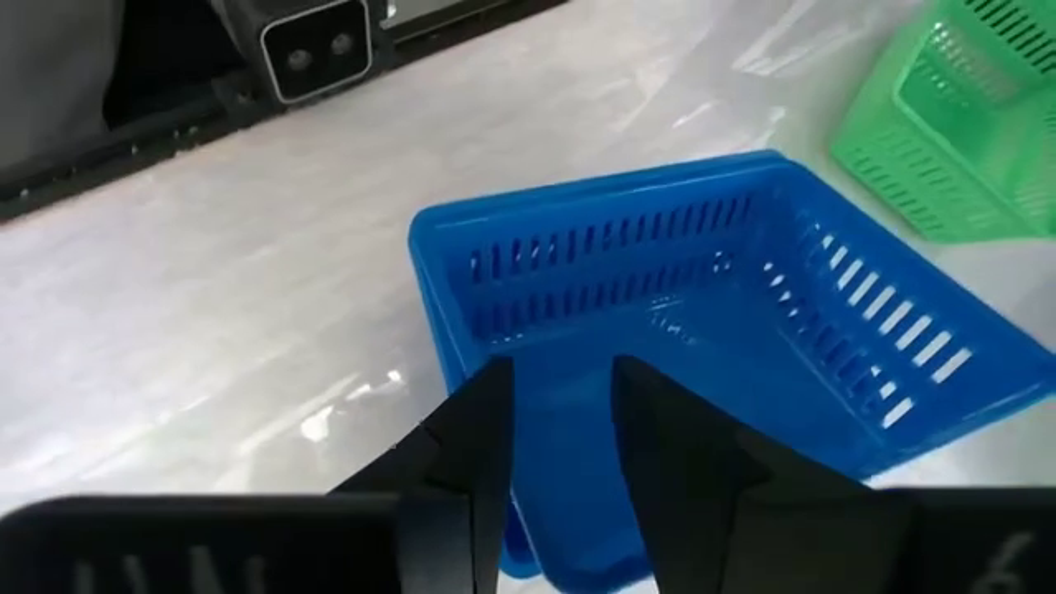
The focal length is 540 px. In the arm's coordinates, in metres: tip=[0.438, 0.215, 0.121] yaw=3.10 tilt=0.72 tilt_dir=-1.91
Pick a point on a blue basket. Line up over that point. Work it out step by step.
Blue basket: at (705, 266)
Spot straight below the gripper: (479, 432)
Gap right in the picture ≈ 0.080 m
Gap up in the picture ≈ 0.062 m
Picture right, in the arm's axes = (cos(yaw), sin(yaw)) = (cos(3.10), sin(3.10)) = (-0.999, 0.042)
Picture up, in the arm's axes = (-sin(yaw), cos(yaw)) = (-0.042, -0.999)
Move = gap right × picture right + gap up × picture up = 0.080 × (-0.999, 0.042) + 0.062 × (-0.042, -0.999) = (-0.083, -0.059) m
New position = tip + move = (0.438, 0.215) + (-0.083, -0.059) = (0.355, 0.156) m
Distance to move = √((-0.083)² + (-0.059)²) = 0.102 m
Already lined up (within 0.02 m)? 0.102 ≥ 0.02, so no
